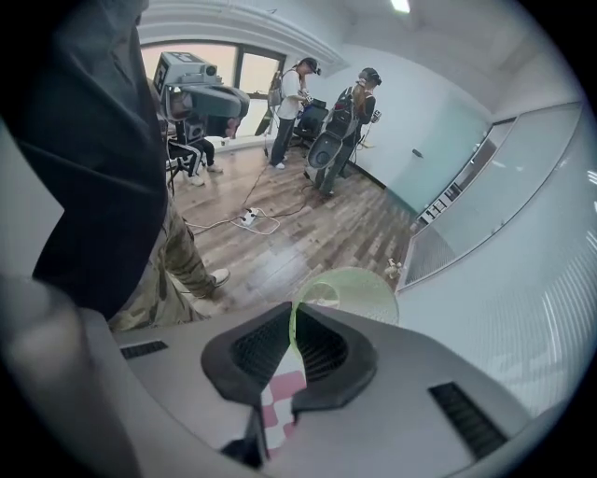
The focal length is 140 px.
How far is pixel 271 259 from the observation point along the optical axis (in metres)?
1.264

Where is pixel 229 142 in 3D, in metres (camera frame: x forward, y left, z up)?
(2.405, 1.345, 1.896)

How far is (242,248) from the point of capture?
125.1cm

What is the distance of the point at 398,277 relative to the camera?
4.820 feet

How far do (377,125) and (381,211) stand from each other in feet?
6.141

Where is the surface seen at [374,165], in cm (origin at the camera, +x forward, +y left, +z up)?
(273.3, -176.9, 157.1)

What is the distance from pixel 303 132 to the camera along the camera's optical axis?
271.2cm

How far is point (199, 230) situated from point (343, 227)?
5.411 feet

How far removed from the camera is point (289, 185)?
2.021 metres

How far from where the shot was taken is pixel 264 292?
1074mm

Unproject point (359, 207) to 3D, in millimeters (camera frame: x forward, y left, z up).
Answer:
(2125, -1027, 451)

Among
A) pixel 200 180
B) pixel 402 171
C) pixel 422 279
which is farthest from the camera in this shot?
pixel 402 171

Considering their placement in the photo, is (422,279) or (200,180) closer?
(422,279)

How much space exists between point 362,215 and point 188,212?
7.538 ft

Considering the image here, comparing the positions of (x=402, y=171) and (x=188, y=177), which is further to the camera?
(x=402, y=171)

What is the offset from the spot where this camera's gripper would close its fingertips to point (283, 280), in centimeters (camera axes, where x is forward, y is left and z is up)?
(106.5, 9.8, -32.8)

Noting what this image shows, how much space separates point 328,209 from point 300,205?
40.0cm

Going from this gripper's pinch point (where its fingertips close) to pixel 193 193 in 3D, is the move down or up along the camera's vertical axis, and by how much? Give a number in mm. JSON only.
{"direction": "up", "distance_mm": 578}

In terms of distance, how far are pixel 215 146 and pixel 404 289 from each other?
11.965ft

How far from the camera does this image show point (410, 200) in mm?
2504

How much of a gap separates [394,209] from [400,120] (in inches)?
70.68

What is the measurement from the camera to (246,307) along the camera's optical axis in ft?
3.188

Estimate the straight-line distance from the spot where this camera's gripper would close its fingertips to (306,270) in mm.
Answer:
1208

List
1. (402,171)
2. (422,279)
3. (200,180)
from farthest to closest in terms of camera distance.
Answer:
1. (402,171)
2. (200,180)
3. (422,279)

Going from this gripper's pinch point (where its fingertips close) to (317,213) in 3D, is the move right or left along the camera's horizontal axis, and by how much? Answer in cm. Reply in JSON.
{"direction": "right", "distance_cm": 29.2}

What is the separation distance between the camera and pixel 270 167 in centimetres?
220.7
